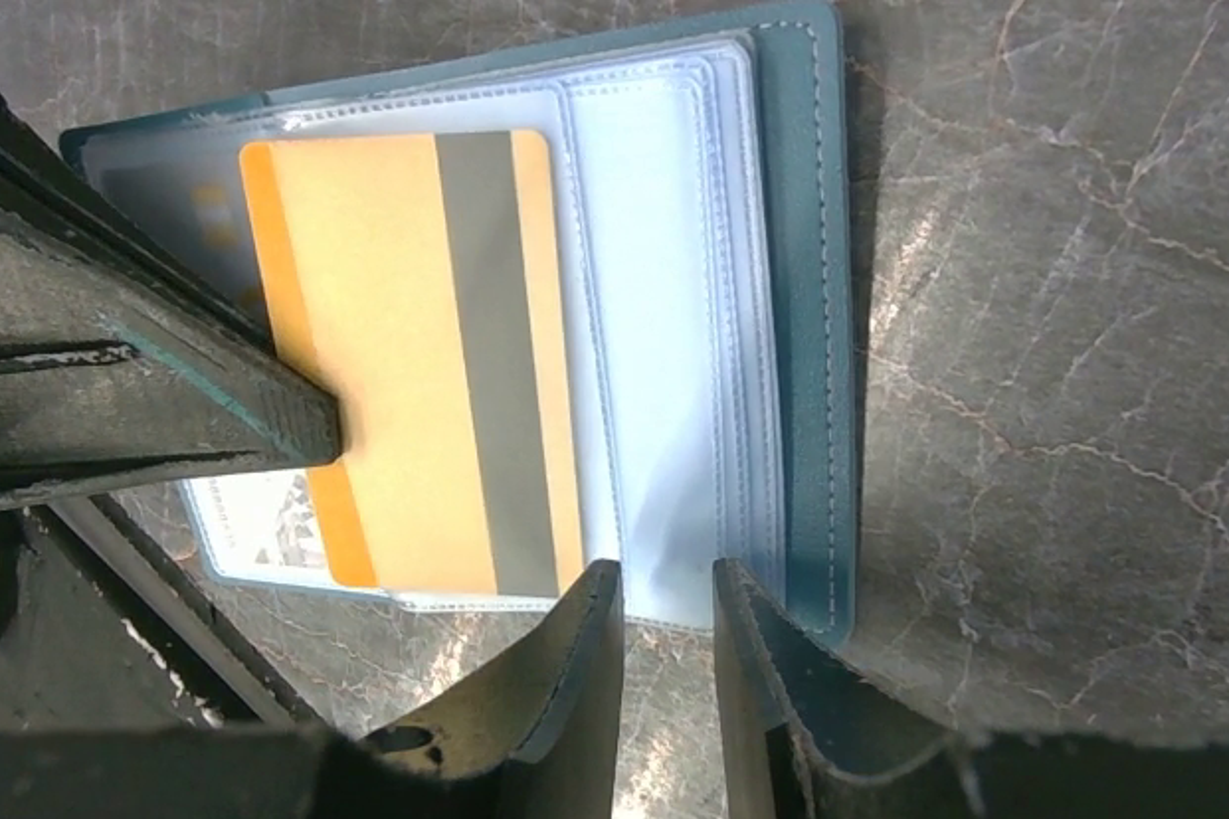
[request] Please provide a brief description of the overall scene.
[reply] An open card holder with clear plastic sleeves lies on a veined, marble-like surface. A card with a stripe along one side rests on the sleeves. Dark, worn gripper parts intrude from the left and the bottom of the view.
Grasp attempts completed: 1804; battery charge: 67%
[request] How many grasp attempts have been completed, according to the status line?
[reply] According to the status line, 1804 grasp attempts have been completed.
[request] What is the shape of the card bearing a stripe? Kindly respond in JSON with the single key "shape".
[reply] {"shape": "rectangle with rounded corners"}
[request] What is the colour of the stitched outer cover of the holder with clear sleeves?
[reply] The stitched outer cover is dark teal.
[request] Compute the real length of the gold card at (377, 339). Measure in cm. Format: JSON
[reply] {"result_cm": 8.5}
